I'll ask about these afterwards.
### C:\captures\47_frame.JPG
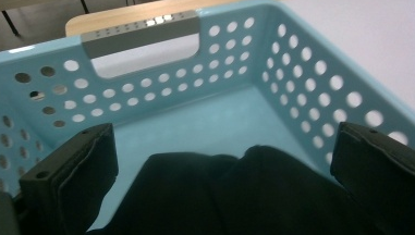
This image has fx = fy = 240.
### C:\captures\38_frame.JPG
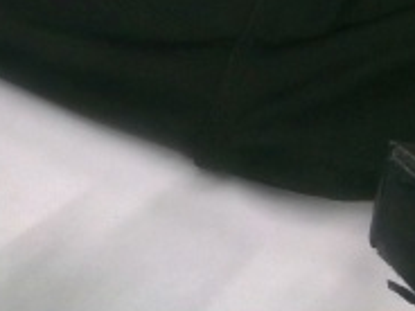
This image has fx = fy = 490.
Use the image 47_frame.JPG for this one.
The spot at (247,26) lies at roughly 188 millimeters from the camera.
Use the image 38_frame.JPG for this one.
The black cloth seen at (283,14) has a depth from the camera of 180 millimeters.
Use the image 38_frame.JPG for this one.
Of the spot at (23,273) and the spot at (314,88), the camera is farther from the spot at (314,88).
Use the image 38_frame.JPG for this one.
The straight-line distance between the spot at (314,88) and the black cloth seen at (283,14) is 34 millimeters.
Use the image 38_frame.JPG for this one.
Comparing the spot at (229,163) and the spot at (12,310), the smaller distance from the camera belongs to the spot at (12,310).
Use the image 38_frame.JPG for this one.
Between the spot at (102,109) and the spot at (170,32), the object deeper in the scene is the spot at (170,32).
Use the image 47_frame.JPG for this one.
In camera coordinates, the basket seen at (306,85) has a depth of 174 millimeters.
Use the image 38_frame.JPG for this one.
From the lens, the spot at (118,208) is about 131 millimeters away.
